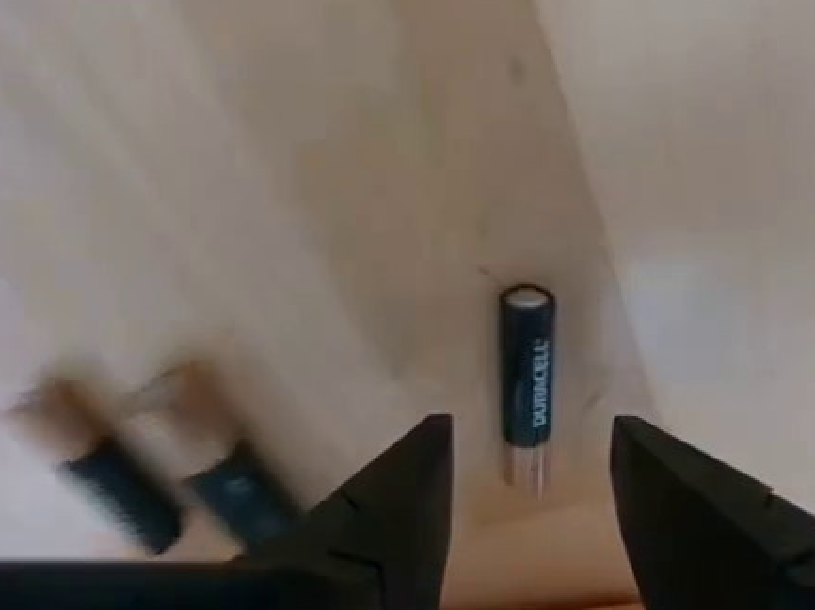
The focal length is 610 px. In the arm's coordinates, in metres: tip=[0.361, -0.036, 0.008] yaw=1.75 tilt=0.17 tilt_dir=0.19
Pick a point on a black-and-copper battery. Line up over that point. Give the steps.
Black-and-copper battery: pixel (524, 302)
Where the gripper would land: (533, 395)
Offset right in the image: about -0.003 m
Offset up in the image: about 0.021 m
Image right, in the arm's axes = (cos(yaw), sin(yaw)) = (cos(1.75), sin(1.75)) = (-0.178, 0.984)
Image up, in the arm's axes = (-sin(yaw), cos(yaw)) = (-0.984, -0.178)
Move = offset right * image right + offset up * image up = -0.003 * (-0.178, 0.984) + 0.021 * (-0.984, -0.178) = (-0.020, -0.007) m
New position = tip + move = (0.361, -0.036) + (-0.020, -0.007) = (0.341, -0.043) m
Distance to move = sqrt((-0.020)^2 + (-0.007)^2) = 0.021 m
Lined up before the move (within 0.02 m)? 0.021 >= 0.02, so no
